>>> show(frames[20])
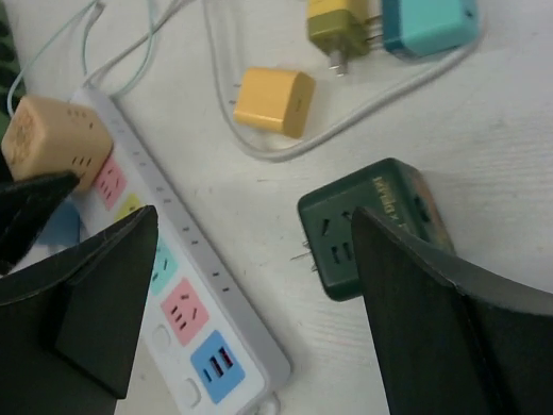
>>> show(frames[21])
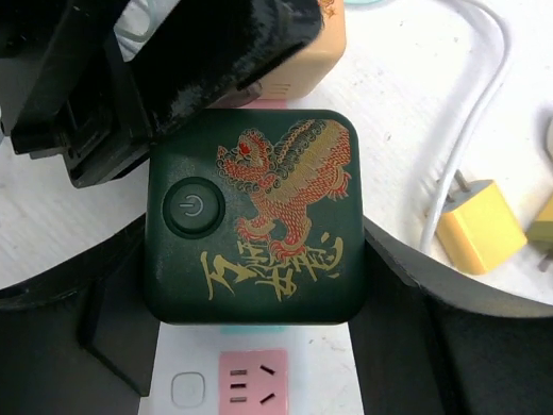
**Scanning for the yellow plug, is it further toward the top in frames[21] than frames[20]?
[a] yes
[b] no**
b

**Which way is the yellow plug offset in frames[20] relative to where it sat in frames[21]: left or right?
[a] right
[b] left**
b

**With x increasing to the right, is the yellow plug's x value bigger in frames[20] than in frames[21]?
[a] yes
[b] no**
b

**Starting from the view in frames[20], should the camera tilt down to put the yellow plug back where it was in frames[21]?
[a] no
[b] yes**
a

